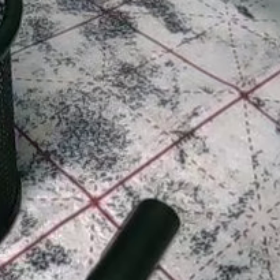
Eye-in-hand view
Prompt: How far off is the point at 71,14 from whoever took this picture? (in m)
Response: 0.323 m

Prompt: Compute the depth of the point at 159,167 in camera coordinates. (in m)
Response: 0.252 m

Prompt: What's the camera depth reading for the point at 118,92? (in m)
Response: 0.281 m

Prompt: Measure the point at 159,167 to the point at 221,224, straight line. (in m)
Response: 0.038 m

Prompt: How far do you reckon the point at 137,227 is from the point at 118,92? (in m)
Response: 0.092 m

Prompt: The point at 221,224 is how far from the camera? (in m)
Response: 0.236 m

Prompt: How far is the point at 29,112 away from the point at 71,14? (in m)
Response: 0.086 m

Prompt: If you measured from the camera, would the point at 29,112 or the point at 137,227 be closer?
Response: The point at 137,227

